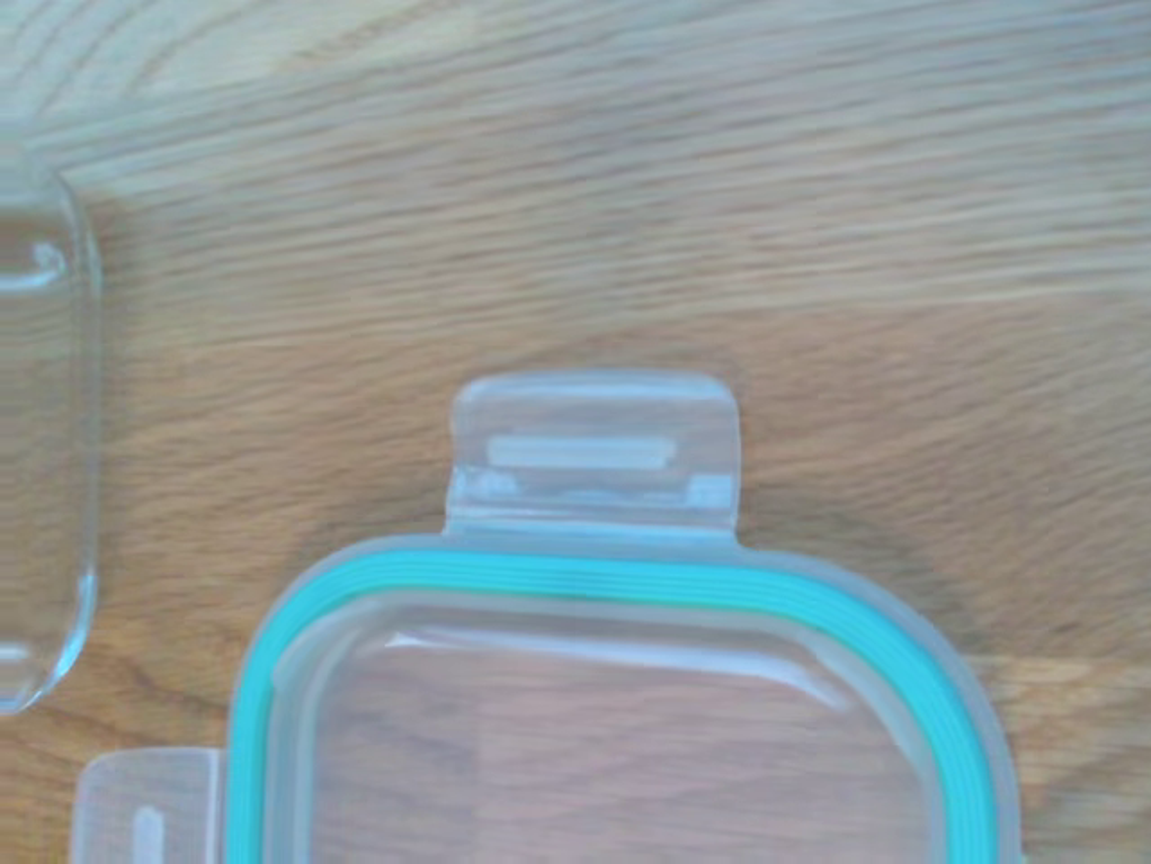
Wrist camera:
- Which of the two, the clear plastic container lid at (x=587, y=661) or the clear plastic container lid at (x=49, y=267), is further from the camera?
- The clear plastic container lid at (x=49, y=267)
